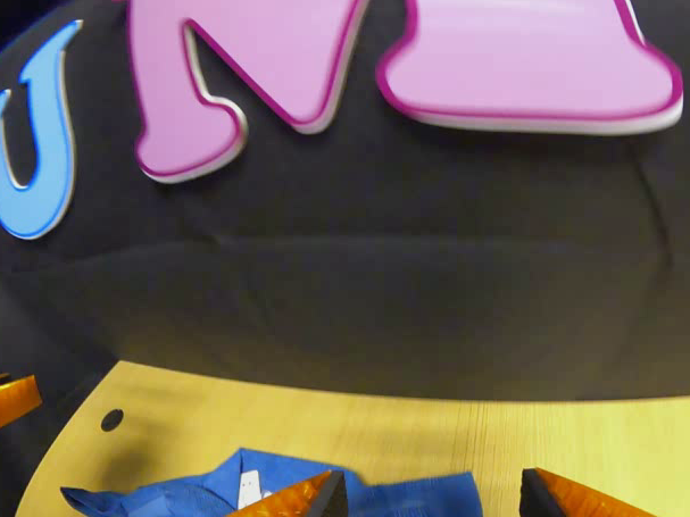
Report the depth value at the table seen at [421, 426].
A: 67.6 cm B: 34.1 cm C: 17.2 cm
=> B
Camera distance of the spot at pixel [183, 353]?
A: 103.3 cm B: 48.4 cm
=> B
Give me the range from the camera to the spot at pixel [201, 465].
A: 35.7 cm B: 24.7 cm C: 17.1 cm D: 11.9 cm
=> A
Can you see whether the spot at pixel [139, 376] or the spot at pixel [265, 75] is farther from the camera?
A: the spot at pixel [139, 376] B: the spot at pixel [265, 75]
=> A
Not the pixel distance, the real one: how far is the table seen at [421, 426] from the spot at pixel [139, 376]?
A: 53.1 cm B: 85.8 cm
=> A
